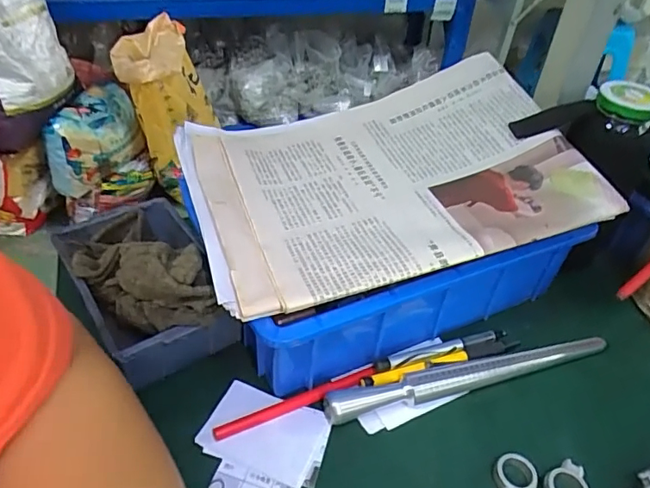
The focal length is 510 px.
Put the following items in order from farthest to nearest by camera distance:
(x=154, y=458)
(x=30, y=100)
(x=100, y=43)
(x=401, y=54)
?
(x=100, y=43), (x=401, y=54), (x=30, y=100), (x=154, y=458)

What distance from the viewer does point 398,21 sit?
1.701 meters

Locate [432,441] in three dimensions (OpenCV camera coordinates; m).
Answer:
(0.074, 0.136, 0.352)

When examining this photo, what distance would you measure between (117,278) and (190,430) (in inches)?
4.61

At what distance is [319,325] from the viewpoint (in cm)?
31.3

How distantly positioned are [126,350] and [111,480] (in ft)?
0.341

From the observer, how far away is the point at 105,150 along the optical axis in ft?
5.436

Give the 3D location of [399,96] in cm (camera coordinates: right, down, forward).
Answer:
(6.6, -13.1, 45.2)

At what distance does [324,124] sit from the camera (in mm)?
459

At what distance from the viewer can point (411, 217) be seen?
0.369 metres

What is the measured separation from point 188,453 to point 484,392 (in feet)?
0.710

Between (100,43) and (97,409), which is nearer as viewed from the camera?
(97,409)

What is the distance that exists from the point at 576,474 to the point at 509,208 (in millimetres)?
183

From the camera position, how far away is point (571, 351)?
1.324ft

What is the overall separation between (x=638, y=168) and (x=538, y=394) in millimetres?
197

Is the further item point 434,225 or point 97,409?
point 434,225

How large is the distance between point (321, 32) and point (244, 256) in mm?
1748

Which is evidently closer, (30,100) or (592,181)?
(592,181)

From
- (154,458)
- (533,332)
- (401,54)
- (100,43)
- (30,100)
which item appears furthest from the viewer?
(100,43)

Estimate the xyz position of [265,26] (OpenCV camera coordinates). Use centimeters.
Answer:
(-24.8, -90.0, 210.4)

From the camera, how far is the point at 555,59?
417 mm

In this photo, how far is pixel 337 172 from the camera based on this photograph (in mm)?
408

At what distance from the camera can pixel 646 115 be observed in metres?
0.387
